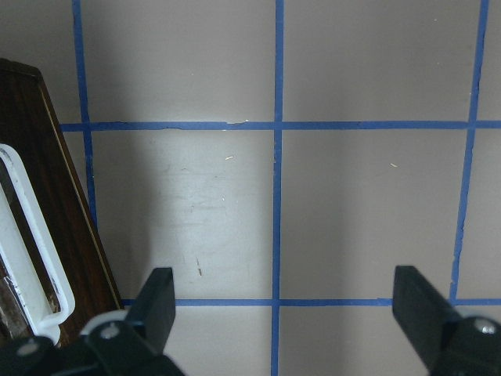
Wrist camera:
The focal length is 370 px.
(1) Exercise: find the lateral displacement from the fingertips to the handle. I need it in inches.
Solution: About 8.0in left, I think.
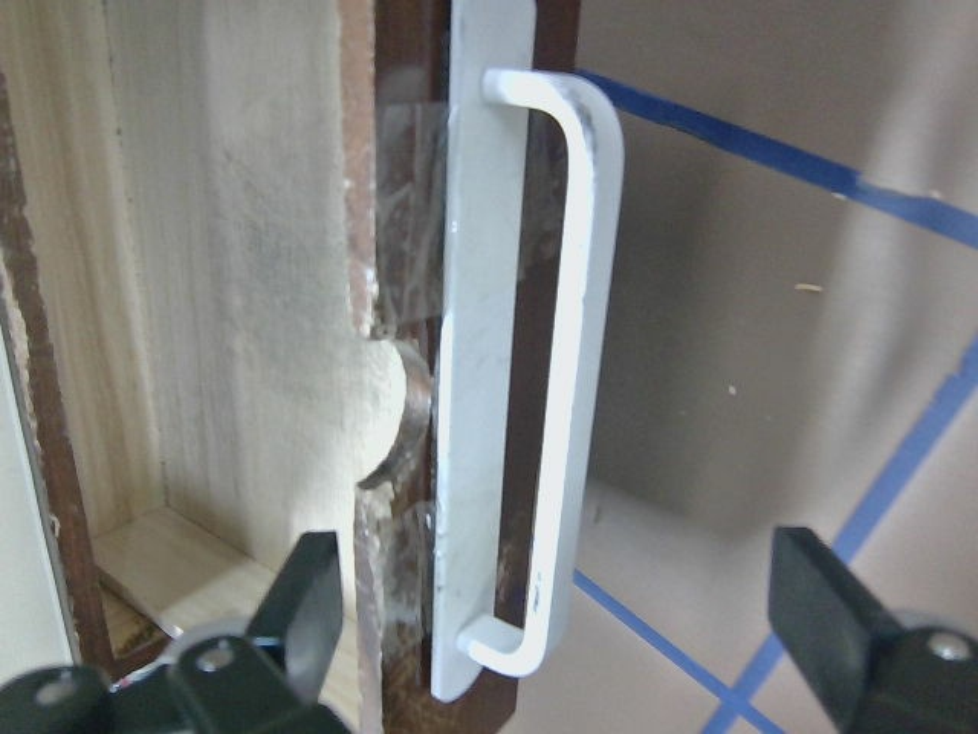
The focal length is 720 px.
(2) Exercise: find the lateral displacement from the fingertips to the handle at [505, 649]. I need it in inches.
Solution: About 0.4in left, I think.
